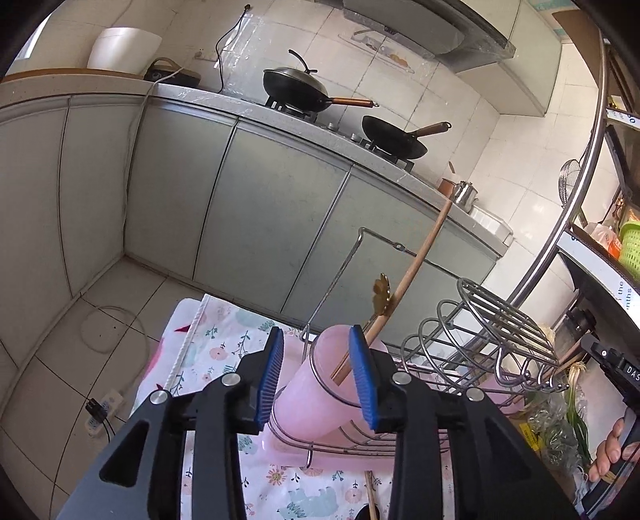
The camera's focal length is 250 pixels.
[INFO] the pink cup located at 320,400 → the floral cloth located at 216,348 length (cm): 19
[INFO] farther from viewpoint the pink cup located at 320,400 vs the floral cloth located at 216,348: floral cloth
[INFO] d(the point at 258,265, the point at 185,375) (cm): 68
[INFO] depth of the point at 185,375 (cm): 23
[INFO] 3D dist the point at 517,265 to the point at 273,93 (cm): 121
